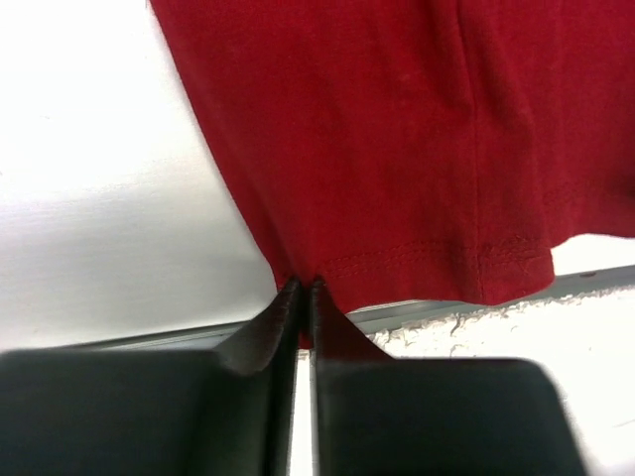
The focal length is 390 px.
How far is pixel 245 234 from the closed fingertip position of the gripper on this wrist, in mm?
34

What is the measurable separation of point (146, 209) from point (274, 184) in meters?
0.045

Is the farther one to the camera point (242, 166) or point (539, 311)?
point (539, 311)

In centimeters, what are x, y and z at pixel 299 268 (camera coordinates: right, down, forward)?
(-1.0, 1.1, 15.5)

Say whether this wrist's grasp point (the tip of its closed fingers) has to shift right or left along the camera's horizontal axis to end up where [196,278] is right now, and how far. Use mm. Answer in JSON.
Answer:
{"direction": "left", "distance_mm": 41}

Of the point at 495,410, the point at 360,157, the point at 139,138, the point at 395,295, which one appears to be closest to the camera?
the point at 495,410

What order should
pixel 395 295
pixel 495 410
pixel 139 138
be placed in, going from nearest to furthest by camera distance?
1. pixel 495 410
2. pixel 139 138
3. pixel 395 295

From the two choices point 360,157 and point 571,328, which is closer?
point 360,157

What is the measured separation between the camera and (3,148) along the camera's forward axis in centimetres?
11.3

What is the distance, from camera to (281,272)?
0.156 m

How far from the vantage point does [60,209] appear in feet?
0.410

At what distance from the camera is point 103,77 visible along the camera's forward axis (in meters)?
0.111

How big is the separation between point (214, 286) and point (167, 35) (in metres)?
0.089

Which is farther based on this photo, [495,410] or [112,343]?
[112,343]

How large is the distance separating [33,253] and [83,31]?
0.243ft

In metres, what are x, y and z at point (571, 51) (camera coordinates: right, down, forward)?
(0.093, -0.072, 0.144)

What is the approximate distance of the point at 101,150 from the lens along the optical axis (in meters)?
0.120

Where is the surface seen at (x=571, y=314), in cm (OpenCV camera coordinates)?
(13.6, 4.0, 21.0)

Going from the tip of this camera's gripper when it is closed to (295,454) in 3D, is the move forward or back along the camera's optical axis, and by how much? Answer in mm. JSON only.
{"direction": "forward", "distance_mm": 60}

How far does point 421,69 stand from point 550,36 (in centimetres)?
5.1

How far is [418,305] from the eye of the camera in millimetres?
186

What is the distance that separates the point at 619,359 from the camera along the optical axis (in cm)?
24.5

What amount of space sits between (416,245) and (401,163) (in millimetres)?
37

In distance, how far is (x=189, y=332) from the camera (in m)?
0.161

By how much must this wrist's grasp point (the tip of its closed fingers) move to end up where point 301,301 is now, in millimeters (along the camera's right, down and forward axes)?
(0, -3, -13)

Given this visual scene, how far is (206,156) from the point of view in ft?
0.422

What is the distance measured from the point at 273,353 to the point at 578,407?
0.276 metres
